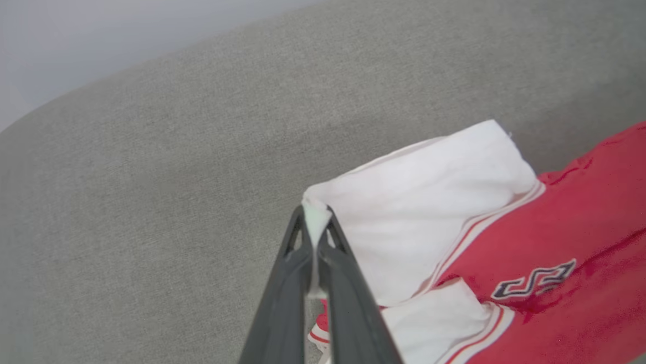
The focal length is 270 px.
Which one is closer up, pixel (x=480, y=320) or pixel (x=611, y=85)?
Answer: pixel (x=480, y=320)
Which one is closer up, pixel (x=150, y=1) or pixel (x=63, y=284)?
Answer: pixel (x=63, y=284)
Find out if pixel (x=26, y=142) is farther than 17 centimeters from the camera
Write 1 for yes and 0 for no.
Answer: 1
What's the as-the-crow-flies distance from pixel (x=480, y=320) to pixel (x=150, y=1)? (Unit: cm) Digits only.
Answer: 53.0
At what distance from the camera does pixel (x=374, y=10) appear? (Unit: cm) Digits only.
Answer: 29.9
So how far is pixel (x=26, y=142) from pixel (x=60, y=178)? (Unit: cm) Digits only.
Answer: 8.0
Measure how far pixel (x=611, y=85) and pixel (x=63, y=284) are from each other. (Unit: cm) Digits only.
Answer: 60.5
